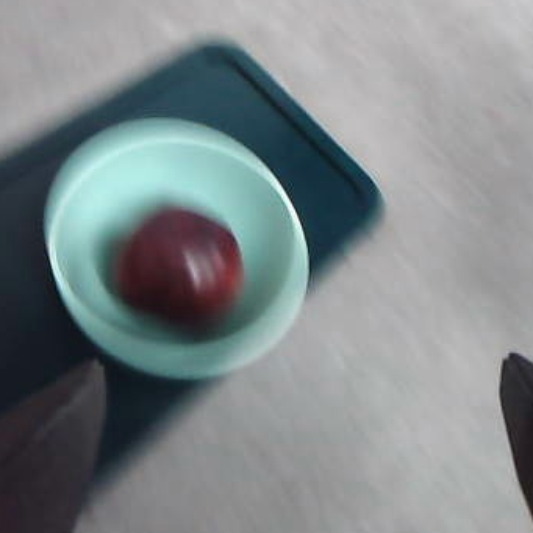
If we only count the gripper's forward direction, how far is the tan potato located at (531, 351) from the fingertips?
No tan potato in this image
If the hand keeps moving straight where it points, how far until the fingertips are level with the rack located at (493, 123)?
Not in frame
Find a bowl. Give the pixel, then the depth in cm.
(116, 183), 36.5 centimetres
